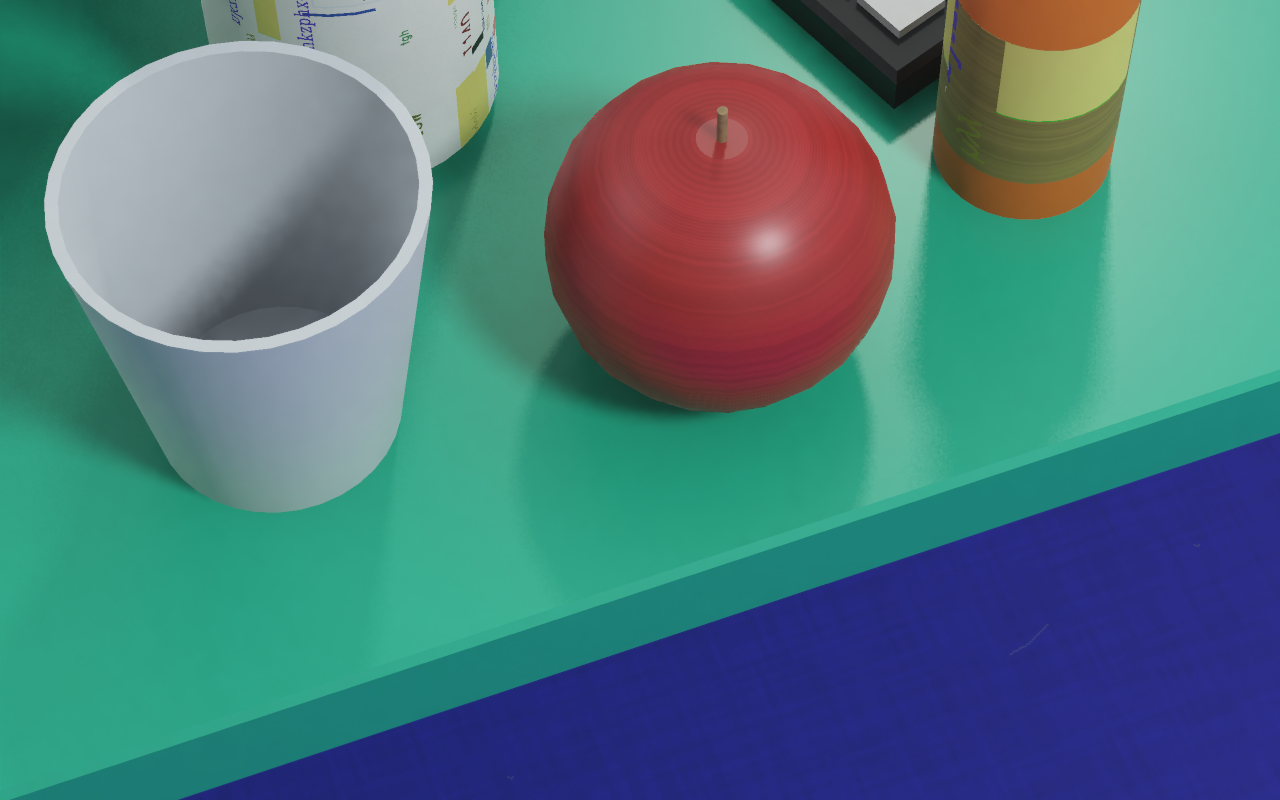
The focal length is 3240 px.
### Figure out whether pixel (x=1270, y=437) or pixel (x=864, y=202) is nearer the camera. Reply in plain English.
It looks like pixel (x=864, y=202) is nearer.

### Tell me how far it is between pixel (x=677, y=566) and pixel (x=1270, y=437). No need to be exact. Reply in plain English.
83 cm

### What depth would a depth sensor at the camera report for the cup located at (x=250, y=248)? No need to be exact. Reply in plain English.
78 cm from the camera.

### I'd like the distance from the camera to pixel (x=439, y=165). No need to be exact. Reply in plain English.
Its depth is about 82 cm.

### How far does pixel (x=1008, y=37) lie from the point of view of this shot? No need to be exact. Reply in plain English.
Depth: 76 cm.

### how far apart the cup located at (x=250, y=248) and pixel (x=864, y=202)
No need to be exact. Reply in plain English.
15 cm

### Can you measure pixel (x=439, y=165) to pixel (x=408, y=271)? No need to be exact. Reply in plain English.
approx 12 cm

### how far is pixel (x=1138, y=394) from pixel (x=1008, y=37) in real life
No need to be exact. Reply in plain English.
Estimated: 9 cm.

